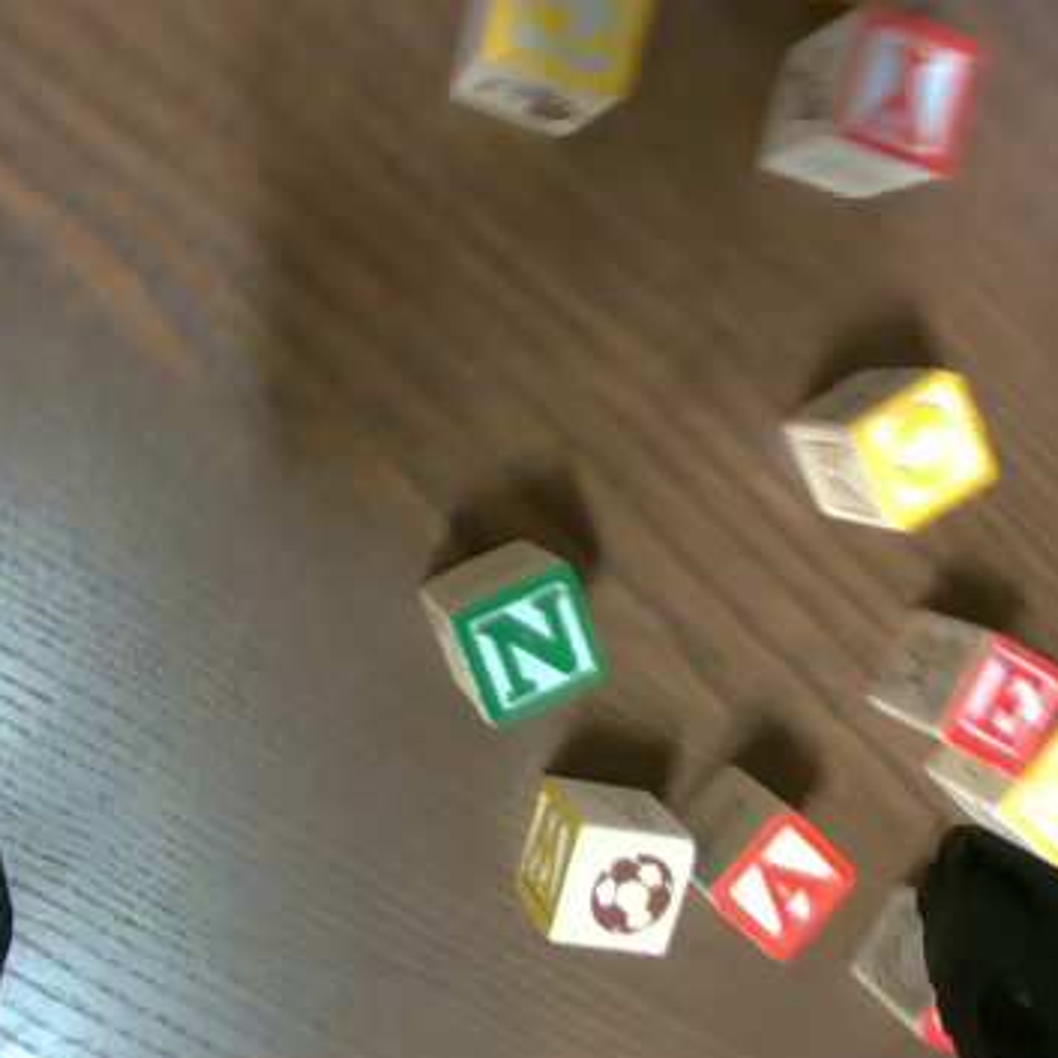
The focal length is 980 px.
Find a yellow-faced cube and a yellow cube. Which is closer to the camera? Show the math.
Yellow-faced cube: at (891, 451), depth ~ 22.5 cm
Yellow cube: at (552, 49), depth ~ 19.3 cm
Depths: 19.3 < 22.5
Closer: yellow cube
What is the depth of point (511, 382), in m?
0.233
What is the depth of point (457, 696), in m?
0.242
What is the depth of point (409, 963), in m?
0.251
